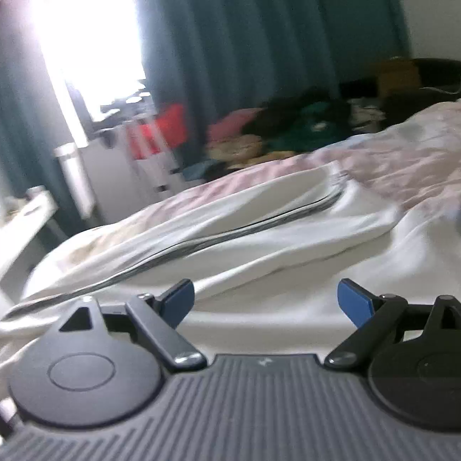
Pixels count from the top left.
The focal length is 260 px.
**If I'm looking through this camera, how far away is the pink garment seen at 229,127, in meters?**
1.330 m.

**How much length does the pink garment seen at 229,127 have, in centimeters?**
33.2 cm.

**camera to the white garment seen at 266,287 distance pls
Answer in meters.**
0.333 m.

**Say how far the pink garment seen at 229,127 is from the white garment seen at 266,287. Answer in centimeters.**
117.4 cm.

